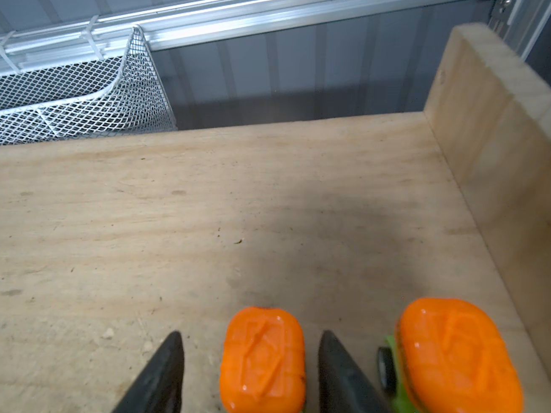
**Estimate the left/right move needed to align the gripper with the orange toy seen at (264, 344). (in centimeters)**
0.5cm right

